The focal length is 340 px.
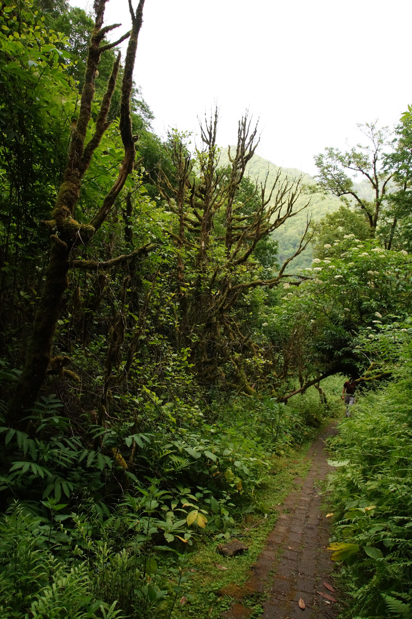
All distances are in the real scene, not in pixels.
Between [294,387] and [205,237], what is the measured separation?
6578mm

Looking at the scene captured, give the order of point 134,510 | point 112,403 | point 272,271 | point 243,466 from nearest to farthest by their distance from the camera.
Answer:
point 134,510 → point 112,403 → point 243,466 → point 272,271

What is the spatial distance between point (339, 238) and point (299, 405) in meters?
13.7

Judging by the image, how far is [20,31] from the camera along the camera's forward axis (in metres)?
3.67

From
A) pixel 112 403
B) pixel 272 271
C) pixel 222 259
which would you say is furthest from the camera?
pixel 272 271

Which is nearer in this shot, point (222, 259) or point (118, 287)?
point (118, 287)

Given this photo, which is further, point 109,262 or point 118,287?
point 118,287

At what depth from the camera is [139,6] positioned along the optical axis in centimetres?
332

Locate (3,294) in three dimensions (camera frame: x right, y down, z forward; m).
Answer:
(-2.11, -0.15, 3.58)

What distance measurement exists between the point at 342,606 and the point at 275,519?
163 centimetres

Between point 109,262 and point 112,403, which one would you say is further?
point 112,403

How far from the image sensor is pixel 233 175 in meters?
8.64

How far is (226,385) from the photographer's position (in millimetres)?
7891

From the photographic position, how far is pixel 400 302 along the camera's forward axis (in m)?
9.04

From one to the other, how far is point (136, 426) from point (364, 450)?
2680mm

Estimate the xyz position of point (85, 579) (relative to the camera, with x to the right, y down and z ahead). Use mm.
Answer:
(-780, 1750, 2230)

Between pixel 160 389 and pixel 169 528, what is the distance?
2.16m

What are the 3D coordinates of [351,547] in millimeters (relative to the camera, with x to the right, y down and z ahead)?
(1231, 2003, 2896)

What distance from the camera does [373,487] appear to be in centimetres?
315

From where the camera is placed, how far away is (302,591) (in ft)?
9.45

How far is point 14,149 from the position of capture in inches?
134

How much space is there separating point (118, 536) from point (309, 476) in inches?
171

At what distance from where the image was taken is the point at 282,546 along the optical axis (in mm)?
3643
